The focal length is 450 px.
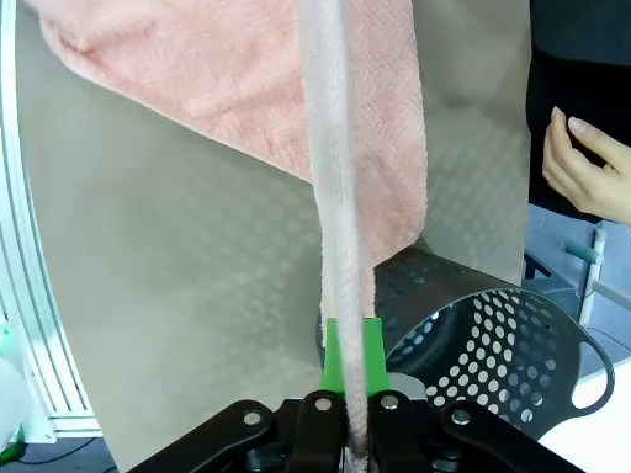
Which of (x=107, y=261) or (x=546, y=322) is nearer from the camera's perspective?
(x=546, y=322)

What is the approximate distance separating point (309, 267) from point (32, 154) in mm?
332

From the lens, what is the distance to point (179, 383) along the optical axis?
0.51m

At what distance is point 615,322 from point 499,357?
189.1 cm

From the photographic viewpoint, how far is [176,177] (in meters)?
0.44

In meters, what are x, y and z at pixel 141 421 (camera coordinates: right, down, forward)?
(-0.227, 0.239, 0.512)

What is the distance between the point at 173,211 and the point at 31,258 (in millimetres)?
303

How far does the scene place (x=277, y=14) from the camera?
41.2cm

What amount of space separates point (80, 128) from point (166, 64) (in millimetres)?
111

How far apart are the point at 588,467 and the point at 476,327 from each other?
2.317ft

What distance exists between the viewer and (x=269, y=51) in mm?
422

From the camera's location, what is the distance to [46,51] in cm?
37.2

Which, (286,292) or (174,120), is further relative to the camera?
(286,292)

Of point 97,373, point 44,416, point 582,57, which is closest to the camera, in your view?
point 582,57

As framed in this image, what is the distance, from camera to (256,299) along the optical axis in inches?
19.61

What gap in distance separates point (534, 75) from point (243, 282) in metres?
0.43

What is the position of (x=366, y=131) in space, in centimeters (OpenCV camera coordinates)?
(5.2, -10.8, 44.4)

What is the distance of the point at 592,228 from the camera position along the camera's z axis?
1.70 meters

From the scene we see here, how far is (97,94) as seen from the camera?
0.40 metres

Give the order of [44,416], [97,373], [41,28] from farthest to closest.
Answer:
[44,416], [97,373], [41,28]

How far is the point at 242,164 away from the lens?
1.484ft

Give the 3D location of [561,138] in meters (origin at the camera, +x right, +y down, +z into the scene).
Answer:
(0.241, -0.096, 0.383)

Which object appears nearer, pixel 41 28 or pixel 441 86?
pixel 41 28
